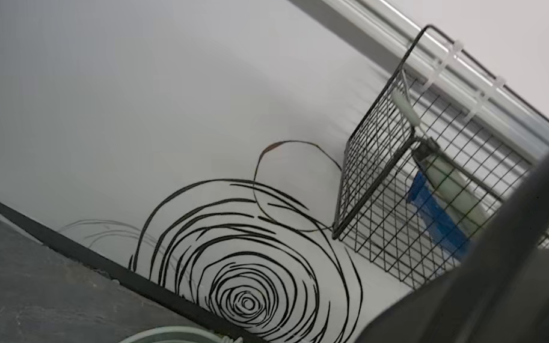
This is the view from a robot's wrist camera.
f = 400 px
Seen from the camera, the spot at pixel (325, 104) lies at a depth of 17 inches.
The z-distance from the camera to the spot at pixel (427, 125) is 15 inches.
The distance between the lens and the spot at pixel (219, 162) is 20 inches.
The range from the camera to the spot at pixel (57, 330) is 18 inches.
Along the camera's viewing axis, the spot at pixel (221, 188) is 20 inches out.
